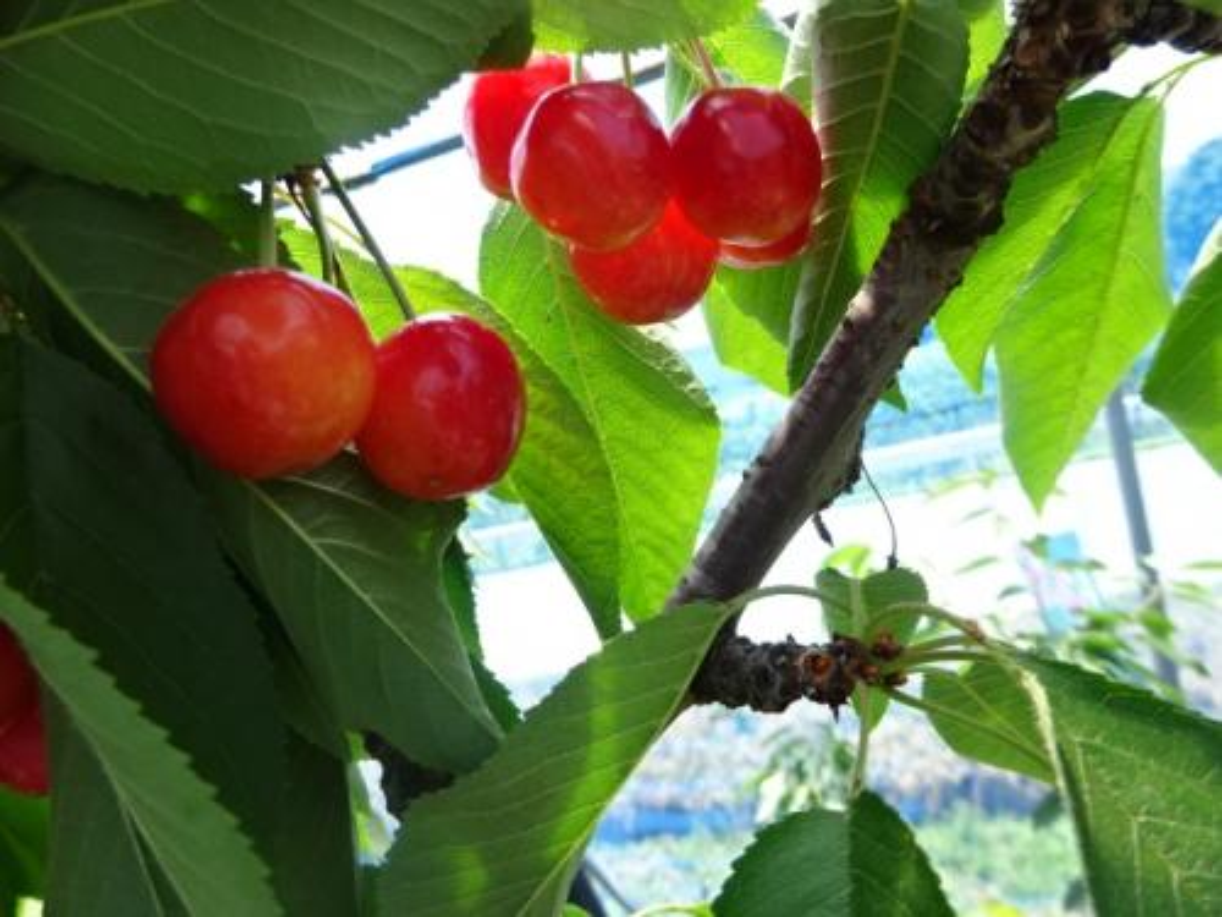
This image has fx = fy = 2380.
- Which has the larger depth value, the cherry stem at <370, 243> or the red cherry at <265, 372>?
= cherry stem
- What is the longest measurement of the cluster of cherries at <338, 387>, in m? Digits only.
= 0.041
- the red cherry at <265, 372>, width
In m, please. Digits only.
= 0.024
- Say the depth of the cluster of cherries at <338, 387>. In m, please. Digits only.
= 0.265
